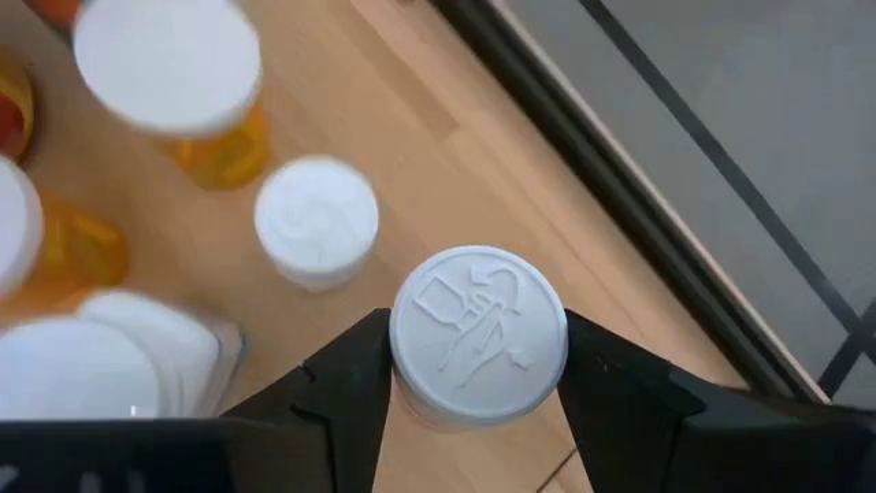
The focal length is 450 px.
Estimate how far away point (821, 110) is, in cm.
117.2
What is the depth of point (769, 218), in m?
1.07
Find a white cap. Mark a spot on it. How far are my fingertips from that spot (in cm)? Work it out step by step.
Where the fingertips would meet: at (478, 325), depth ≈ 10.9 cm
White cap: at (478, 333), depth ≈ 9.2 cm
Ahead = object depth - fingertip depth = 9.2 - 10.9 = -1.7 cm
Right of the fingertips ≈ -0.2 cm
Down from the fingertips ≈ -0.1 cm
Total distance = √(ahead² + right² + down²) = √((-1.7)² + (-0.2)² + (-0.1)²) = 1.7 cm
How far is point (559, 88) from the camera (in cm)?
25.8
